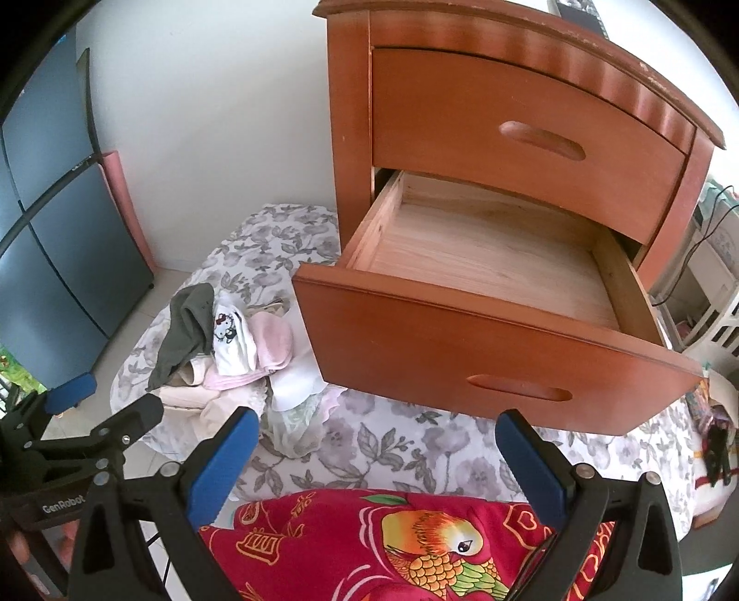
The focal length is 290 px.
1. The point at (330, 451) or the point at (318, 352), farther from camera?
The point at (330, 451)
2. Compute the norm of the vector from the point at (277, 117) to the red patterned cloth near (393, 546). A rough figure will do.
34 inches
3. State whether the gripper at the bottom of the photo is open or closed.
The gripper is open.
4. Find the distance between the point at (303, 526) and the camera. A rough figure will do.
6 inches
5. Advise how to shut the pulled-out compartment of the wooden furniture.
Push its front panel evenly inward.
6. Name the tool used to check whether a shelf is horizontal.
A spirit level
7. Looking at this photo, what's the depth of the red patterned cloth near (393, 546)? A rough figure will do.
5 inches
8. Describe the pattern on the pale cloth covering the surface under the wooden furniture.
Grey flowers and leaves
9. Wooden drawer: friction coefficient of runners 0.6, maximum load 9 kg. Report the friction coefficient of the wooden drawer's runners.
0.6
